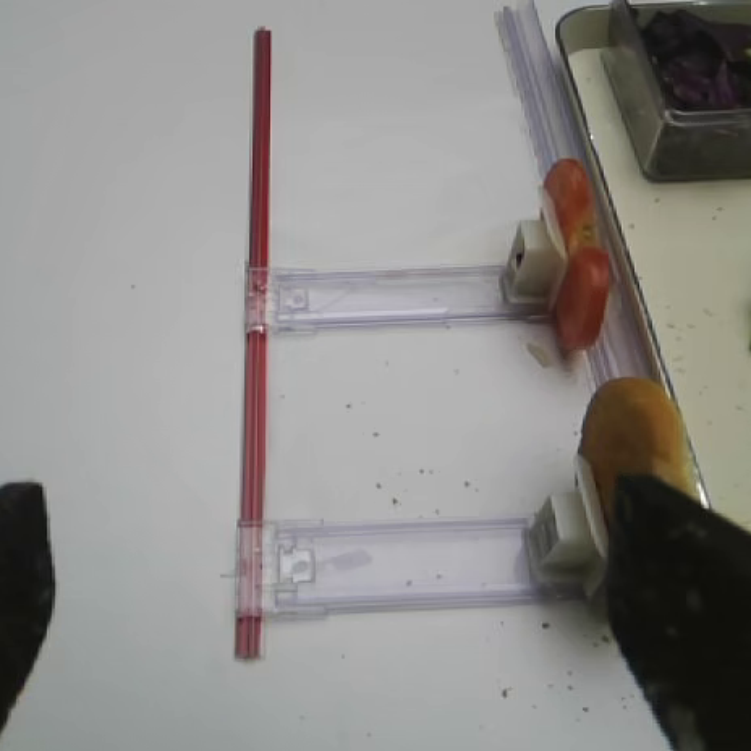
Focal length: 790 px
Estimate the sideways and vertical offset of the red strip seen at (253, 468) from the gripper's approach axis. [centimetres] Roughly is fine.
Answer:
3 to the left, 11 down
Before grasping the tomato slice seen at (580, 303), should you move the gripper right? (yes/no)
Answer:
Yes
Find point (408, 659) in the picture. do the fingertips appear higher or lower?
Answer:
Higher
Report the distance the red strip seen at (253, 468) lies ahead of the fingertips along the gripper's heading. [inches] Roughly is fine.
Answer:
8
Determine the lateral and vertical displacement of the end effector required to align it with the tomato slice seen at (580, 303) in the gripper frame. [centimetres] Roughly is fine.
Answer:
11 to the right, 4 down
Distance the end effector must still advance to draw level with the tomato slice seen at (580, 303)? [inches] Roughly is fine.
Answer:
9
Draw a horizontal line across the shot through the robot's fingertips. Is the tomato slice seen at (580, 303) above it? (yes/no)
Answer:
Yes
